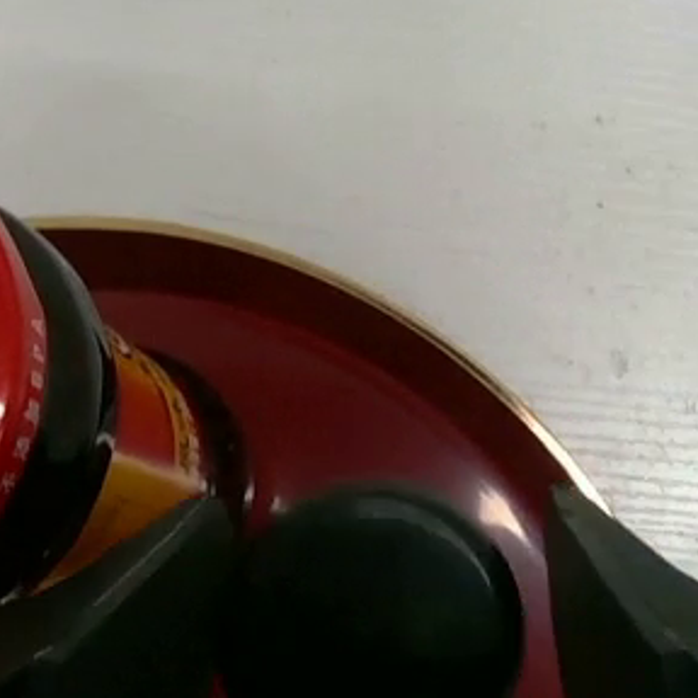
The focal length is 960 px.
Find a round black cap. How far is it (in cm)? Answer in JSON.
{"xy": [376, 638], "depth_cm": 12.4}
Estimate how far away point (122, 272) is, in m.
0.237
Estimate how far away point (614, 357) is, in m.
0.242
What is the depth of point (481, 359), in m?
0.243
